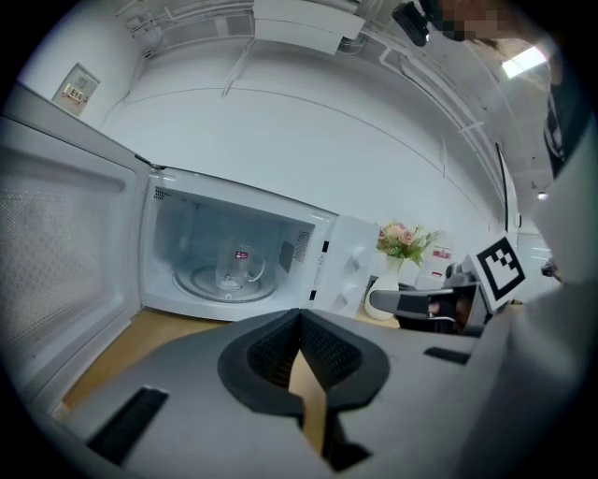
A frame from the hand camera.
1. Now determine: the point at (246, 254) or the point at (329, 160), which is farther from the camera?
point at (329, 160)
2. So how far away from us is the point at (378, 259) in this picture (cm)? Number only.
110.8
3. For this image, is the camera closer to the cup located at (235, 268) or not, when compared with the point at (264, 244)? (yes/no)
Yes
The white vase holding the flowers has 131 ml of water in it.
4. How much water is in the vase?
131 ml
5. How far from the camera would you say the microwave located at (348, 253) is (cm)? Number only.
25.9
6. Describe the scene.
A white microwave stands open on a wooden surface, with a clear glass cup on its turntable. To its right is a white vase of pink flowers and green leaves, near another gripper with a black-and-white square marker. The camera's own gripper fills the foreground, against a white wall.
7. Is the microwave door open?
Yes, the microwave door is open.
